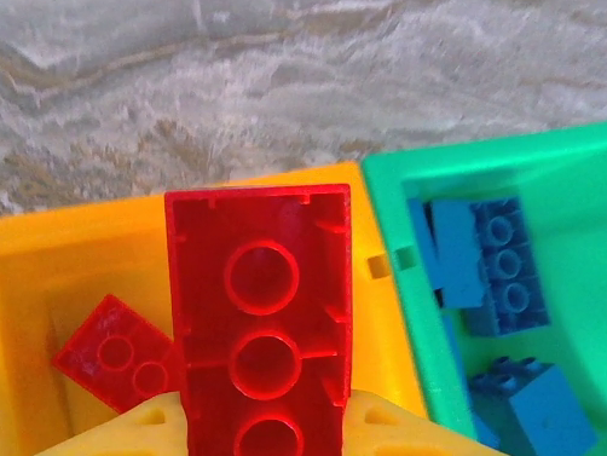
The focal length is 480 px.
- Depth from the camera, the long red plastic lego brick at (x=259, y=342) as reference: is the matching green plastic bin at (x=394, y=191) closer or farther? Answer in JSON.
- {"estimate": "farther"}
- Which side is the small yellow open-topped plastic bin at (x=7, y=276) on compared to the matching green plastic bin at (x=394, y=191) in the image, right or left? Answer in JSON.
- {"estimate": "left"}
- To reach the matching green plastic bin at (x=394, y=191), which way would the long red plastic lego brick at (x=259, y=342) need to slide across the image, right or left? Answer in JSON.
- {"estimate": "right"}
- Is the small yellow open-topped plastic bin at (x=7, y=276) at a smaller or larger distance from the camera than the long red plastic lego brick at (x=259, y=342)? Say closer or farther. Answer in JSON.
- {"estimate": "farther"}
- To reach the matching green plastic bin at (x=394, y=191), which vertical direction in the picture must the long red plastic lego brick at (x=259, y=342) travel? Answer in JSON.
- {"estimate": "up"}
